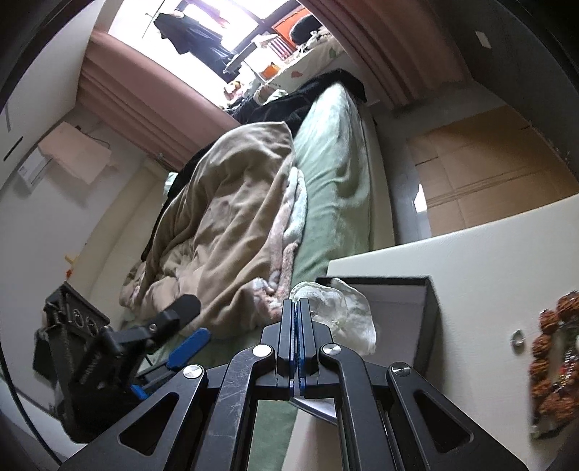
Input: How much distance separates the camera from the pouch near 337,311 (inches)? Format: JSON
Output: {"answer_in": 5.7}
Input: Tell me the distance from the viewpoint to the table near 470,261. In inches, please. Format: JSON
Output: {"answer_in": 6.1}
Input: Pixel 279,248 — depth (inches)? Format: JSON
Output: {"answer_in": 13.8}
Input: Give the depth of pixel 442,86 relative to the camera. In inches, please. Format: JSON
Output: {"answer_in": 33.5}
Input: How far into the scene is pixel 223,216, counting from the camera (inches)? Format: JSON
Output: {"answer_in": 18.1}
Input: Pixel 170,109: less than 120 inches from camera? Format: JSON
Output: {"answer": true}
